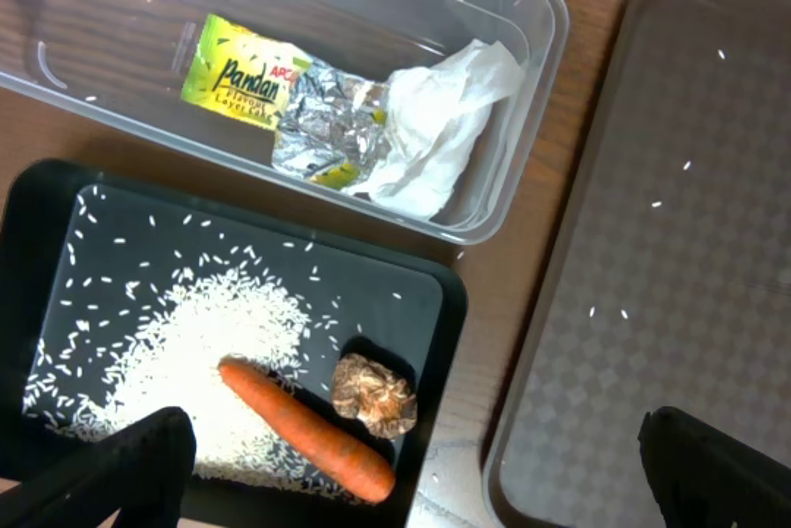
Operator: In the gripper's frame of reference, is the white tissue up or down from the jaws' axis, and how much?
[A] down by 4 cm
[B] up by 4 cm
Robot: B
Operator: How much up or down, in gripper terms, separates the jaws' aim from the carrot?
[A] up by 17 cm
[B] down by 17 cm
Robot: B
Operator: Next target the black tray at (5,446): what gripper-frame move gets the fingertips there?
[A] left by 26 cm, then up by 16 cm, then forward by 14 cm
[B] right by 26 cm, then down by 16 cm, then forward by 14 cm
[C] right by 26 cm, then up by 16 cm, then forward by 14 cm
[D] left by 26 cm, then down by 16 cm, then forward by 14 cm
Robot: D
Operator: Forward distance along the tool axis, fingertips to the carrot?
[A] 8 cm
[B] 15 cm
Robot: B
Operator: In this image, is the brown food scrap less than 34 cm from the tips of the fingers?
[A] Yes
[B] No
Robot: A
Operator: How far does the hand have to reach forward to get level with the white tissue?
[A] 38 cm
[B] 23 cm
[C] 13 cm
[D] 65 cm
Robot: B
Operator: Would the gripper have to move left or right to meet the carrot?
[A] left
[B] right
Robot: A
